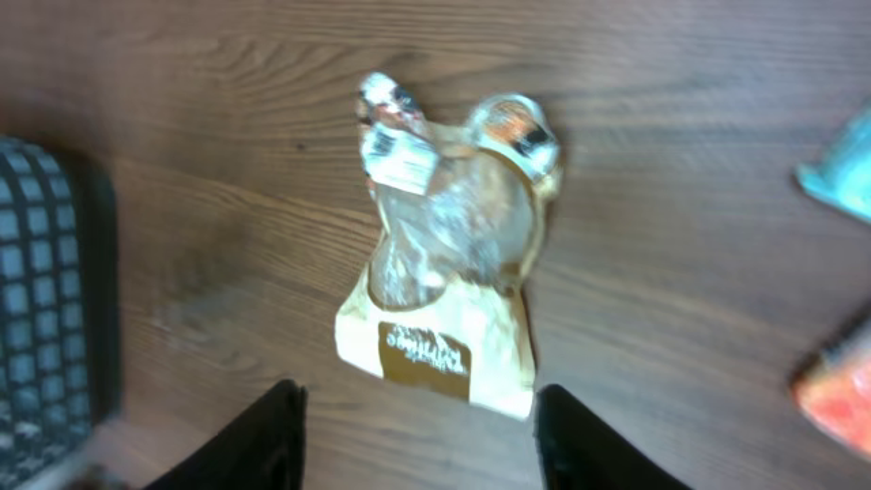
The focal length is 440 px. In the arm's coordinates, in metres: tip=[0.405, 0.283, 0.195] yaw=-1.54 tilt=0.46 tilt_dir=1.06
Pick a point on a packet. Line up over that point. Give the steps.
Packet: pixel (464, 178)
Where the gripper would land: (561, 239)
Error right in the image ≈ -0.058 m
Error up in the image ≈ 0.038 m
Image right, in the arm's axes = (cos(yaw), sin(yaw)) = (cos(-1.54), sin(-1.54)) = (0.031, -1.000)
Image up, in the arm's axes = (-sin(yaw), cos(yaw)) = (1.000, 0.031)
Move = error right · image right + error up · image up = -0.058 · (0.031, -1.000) + 0.038 · (1.000, 0.031) = (0.036, 0.059) m
New position = tip + move = (0.405, 0.283) + (0.036, 0.059) = (0.441, 0.342) m
Distance to move = √(0.036² + 0.059²) = 0.069 m
Already lined up (within 0.02 m)? 0.069 ≥ 0.02, so no
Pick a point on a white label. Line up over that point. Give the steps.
White label: pixel (400, 158)
Where the gripper would land: (561, 239)
Error right in the image ≈ -0.095 m
Error up in the image ≈ 0.050 m
Image right, in the arm's axes = (cos(yaw), sin(yaw)) = (cos(-1.54), sin(-1.54)) = (0.031, -1.000)
Image up, in the arm's axes = (-sin(yaw), cos(yaw)) = (1.000, 0.031)
Move = error right · image right + error up · image up = -0.095 · (0.031, -1.000) + 0.050 · (1.000, 0.031) = (0.047, 0.097) m
New position = tip + move = (0.405, 0.283) + (0.047, 0.097) = (0.452, 0.380) m
Distance to move = √(0.047² + 0.097²) = 0.108 m
Already lined up (within 0.02 m)? 0.108 ≥ 0.02, so no
